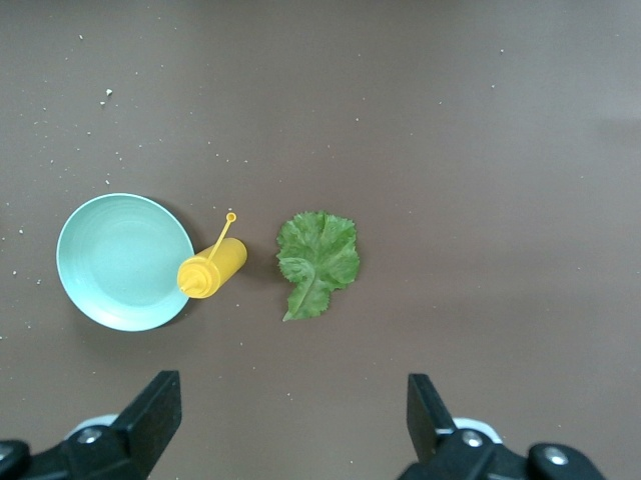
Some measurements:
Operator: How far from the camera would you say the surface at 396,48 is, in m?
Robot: Roughly 0.510 m.
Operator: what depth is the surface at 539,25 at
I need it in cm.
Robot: Roughly 50.2 cm.
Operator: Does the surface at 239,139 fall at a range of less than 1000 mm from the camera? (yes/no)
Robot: Yes.
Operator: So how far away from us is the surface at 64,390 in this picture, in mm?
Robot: Roughly 603 mm.
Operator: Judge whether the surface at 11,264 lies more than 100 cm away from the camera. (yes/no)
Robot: No.
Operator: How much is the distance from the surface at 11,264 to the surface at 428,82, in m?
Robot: Roughly 0.655 m.
